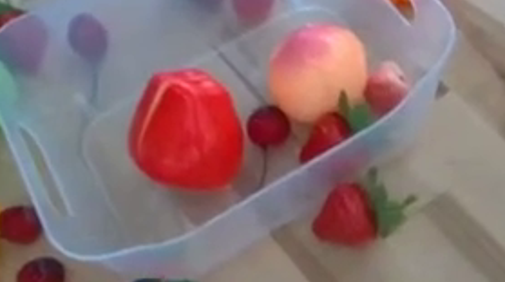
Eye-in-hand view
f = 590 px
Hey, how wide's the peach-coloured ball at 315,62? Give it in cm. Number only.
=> 5.7
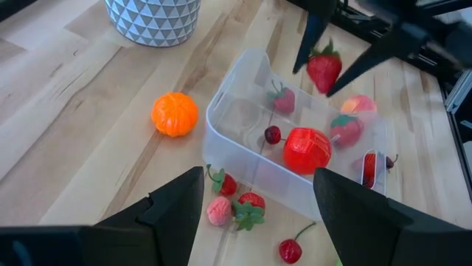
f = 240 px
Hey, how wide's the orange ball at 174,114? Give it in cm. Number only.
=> 5.2
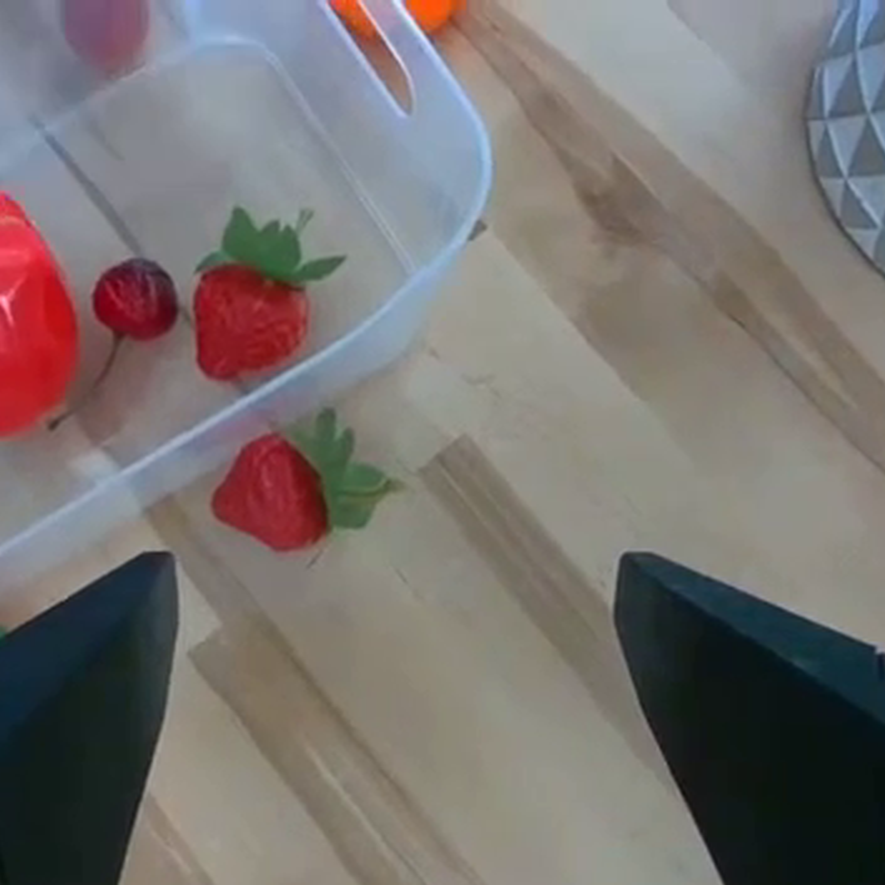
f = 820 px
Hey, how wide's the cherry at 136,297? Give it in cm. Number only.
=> 2.4
